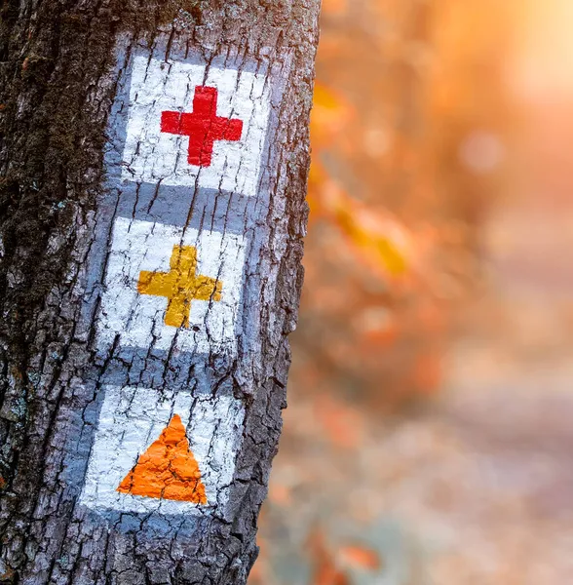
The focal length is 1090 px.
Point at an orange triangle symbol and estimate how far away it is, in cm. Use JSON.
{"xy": [167, 469], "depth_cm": 79.0}
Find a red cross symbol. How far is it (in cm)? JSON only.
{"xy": [202, 126], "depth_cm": 79.2}
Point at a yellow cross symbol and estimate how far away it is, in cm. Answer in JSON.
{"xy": [179, 286], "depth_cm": 78.7}
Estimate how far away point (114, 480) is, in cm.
78.6
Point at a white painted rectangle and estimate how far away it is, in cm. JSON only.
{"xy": [146, 427], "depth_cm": 78.6}
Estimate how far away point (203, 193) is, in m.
0.79
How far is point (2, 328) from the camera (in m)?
0.80
